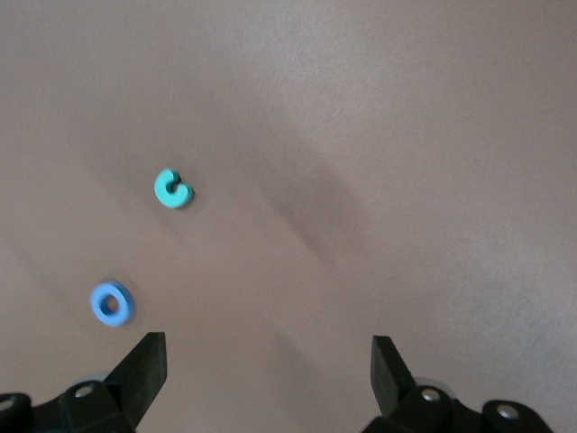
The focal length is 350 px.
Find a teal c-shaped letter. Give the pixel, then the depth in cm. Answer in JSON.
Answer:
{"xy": [172, 189], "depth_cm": 24.2}

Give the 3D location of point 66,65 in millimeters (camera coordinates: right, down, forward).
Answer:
(-160, -110, 246)

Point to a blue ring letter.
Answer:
[113, 303]

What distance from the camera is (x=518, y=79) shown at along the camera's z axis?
189 mm

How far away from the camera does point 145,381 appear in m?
0.131

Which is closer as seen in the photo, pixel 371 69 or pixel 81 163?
pixel 371 69

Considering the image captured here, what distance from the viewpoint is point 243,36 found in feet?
0.712

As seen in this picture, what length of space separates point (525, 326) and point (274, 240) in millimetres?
161

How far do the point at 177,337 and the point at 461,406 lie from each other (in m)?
0.209

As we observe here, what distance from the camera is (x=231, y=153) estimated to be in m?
0.230

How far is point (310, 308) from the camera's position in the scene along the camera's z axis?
23.5cm

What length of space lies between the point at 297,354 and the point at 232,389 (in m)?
0.060

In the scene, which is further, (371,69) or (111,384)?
(371,69)

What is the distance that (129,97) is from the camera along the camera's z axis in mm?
240

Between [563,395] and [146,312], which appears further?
[146,312]

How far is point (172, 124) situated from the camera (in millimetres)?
236

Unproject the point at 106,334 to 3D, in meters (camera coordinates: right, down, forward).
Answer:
(-0.146, 0.090, 0.274)

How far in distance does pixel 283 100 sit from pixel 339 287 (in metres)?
0.124

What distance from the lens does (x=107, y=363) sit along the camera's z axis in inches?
10.96
